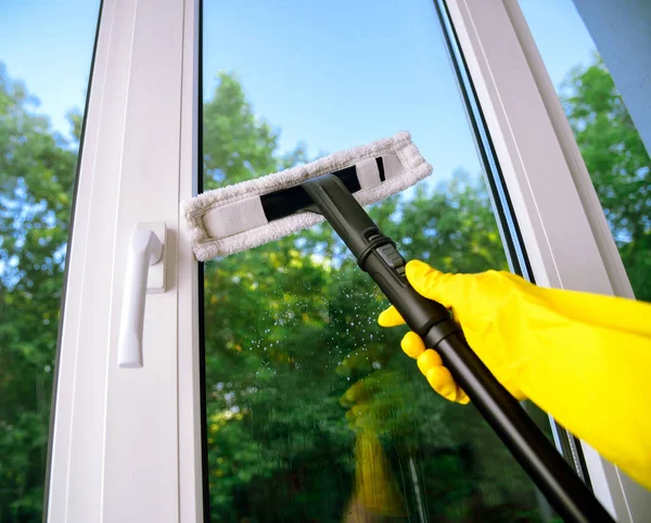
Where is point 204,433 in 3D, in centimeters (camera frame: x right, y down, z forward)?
(-17, 24, 56)

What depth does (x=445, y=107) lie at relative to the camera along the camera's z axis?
2.75ft

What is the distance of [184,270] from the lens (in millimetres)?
592

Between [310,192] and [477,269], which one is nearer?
[310,192]

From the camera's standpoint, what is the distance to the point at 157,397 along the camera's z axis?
20.8 inches

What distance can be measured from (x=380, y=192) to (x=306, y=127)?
22 cm

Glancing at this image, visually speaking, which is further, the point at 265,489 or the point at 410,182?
the point at 410,182

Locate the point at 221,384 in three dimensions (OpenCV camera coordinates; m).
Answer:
(-0.15, 0.18, 0.59)

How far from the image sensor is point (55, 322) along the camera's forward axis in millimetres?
573

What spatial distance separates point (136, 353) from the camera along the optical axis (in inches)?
17.0

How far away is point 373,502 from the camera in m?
0.58

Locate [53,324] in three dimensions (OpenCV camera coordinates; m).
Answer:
(-0.39, 0.09, 0.57)

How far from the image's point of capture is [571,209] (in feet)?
2.42

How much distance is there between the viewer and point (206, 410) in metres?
0.57

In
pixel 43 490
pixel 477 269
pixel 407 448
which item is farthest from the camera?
pixel 477 269

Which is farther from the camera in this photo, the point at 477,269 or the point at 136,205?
the point at 477,269

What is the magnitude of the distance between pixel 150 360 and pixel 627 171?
1.01 m

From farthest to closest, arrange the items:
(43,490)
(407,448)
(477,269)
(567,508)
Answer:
(477,269) > (407,448) > (43,490) > (567,508)

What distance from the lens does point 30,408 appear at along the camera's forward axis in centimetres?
53

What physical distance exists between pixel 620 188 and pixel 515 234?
302 millimetres

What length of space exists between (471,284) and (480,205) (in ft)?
1.20

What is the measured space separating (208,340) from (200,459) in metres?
0.16

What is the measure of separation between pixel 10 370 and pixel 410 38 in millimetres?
941
